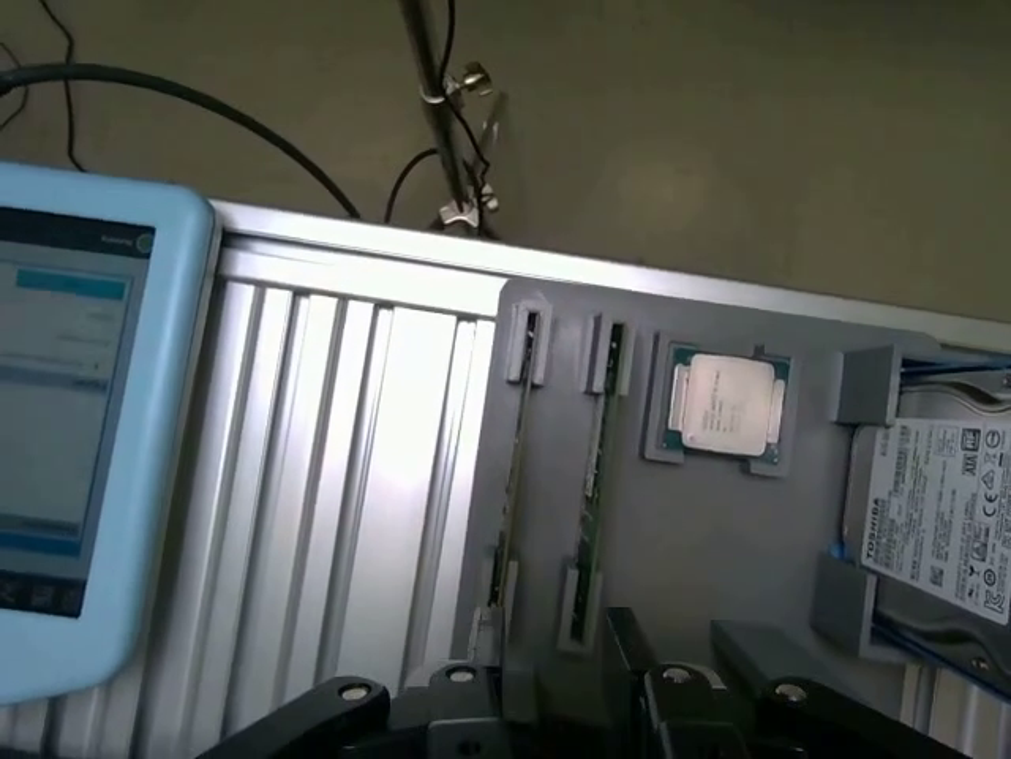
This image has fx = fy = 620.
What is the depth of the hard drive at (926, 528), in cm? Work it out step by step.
Physical size ~ 10.0 cm
Endpoints: (926, 383), (926, 655)
Size in the image = 655 - 383 = 272 px
Depth = focal length * physical size / size in the image = 620 * 10.0 / 272 = 22.8 cm
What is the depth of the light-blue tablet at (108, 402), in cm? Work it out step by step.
Physical size ~ 20.6 cm
Endpoints: (108, 177), (108, 677)
Size in the image = 677 - 177 = 500 px
Depth = focal length * physical size / size in the image = 620 * 20.6 / 500 = 25.5 cm
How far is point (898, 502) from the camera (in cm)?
24.1
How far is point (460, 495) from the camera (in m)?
0.29
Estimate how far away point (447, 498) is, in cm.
29.4
